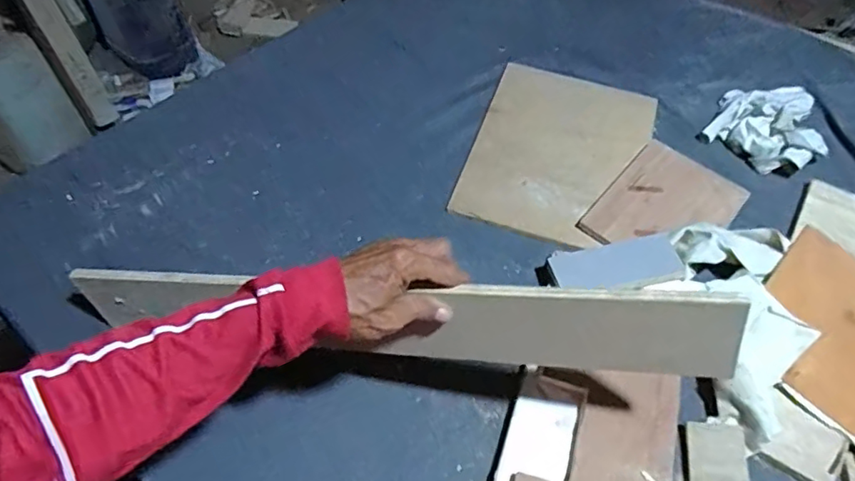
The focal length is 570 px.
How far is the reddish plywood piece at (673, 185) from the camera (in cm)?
75.6
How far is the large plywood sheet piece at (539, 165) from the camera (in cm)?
82.3
